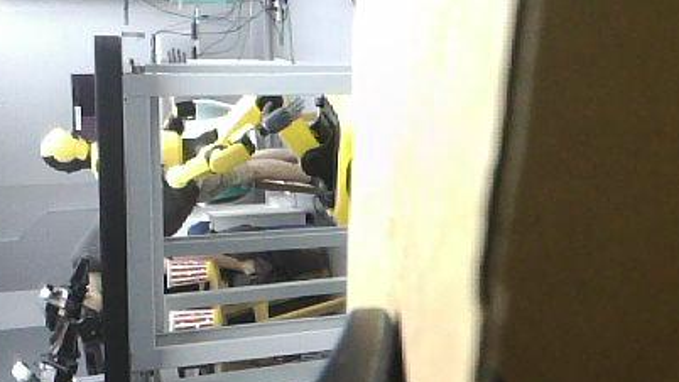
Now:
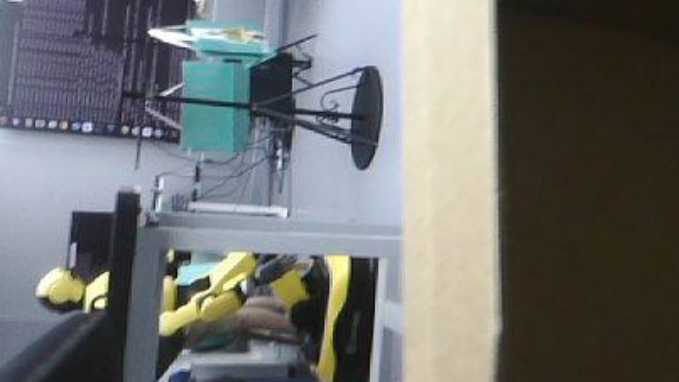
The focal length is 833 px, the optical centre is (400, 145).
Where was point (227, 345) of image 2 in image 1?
[242, 196]
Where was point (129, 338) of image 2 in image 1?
[128, 185]
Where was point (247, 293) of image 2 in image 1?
[256, 143]
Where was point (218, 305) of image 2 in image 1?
[228, 156]
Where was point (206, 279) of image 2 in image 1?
[214, 132]
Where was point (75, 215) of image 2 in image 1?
[74, 78]
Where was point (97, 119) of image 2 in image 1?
out of view
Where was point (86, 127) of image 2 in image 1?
out of view
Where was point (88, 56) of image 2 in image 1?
out of view
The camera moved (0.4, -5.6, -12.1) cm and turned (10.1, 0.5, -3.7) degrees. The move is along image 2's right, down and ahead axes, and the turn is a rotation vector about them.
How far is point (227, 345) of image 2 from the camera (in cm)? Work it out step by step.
Match in image 1: (242, 196)
Lens distortion: small
Corrected for the turn = (242, 196) rotated by (-10.1, -0.5, 3.7) degrees = (222, 336)
Shift in y = 336 − 345 = -9 px, too small to triangulate
Estimated depth ≈ 353.6 cm
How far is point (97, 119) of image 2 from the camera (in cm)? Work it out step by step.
Match in image 1: out of view, so can't triangulate
Estimated depth ≈ 483.5 cm
